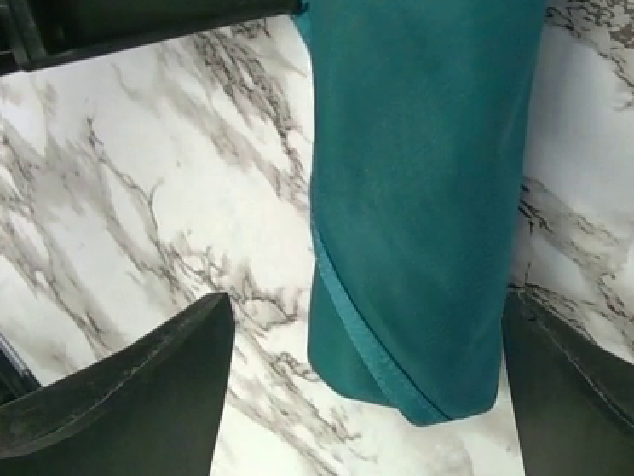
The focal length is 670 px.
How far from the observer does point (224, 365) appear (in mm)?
146

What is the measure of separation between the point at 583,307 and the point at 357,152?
0.276 ft

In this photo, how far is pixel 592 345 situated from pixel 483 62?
0.252 ft

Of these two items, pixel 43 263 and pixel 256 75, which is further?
pixel 43 263

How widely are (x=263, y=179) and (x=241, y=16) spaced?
7.0 centimetres

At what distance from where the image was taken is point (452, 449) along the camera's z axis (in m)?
0.24

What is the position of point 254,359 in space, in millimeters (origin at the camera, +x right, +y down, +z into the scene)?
(-27, 54, 307)

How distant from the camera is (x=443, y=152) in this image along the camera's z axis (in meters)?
0.16

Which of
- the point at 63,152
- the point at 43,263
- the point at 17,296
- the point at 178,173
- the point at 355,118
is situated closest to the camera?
the point at 355,118

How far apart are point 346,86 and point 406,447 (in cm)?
15.4

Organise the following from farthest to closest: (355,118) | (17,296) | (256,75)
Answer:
1. (17,296)
2. (256,75)
3. (355,118)

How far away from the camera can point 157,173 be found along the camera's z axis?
0.31 meters

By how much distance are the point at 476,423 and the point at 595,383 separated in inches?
6.04

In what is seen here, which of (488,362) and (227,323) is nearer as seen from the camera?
(227,323)

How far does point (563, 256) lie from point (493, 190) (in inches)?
1.67

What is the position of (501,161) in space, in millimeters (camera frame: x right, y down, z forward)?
(47, -19, 165)

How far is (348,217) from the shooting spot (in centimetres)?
17.8

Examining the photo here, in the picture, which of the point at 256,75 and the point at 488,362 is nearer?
the point at 488,362

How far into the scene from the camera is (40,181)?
0.39 meters

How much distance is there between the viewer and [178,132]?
0.29 metres

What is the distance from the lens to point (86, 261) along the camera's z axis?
1.256 ft

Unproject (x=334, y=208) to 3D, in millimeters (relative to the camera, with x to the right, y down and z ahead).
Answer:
(5, -8, 181)

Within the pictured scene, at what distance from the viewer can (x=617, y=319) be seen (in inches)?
7.36
